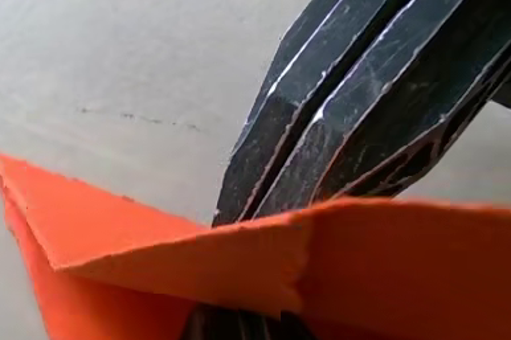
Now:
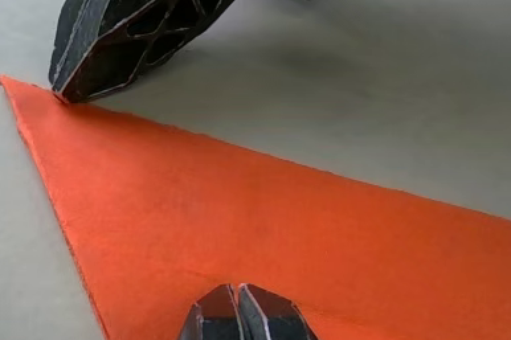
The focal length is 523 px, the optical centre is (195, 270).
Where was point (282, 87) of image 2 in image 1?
hidden
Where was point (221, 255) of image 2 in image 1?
out of view
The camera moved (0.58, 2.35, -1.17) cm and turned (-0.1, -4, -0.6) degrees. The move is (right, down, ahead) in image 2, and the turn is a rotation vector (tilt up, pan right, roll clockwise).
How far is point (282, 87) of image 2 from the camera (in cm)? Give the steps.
Same point in image 1: hidden, so can't triangulate
Depth by eye ≈ 13.7 cm
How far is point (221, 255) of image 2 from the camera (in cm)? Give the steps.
Same point in image 1: out of view, so can't triangulate
Depth by eye ≈ 10.7 cm
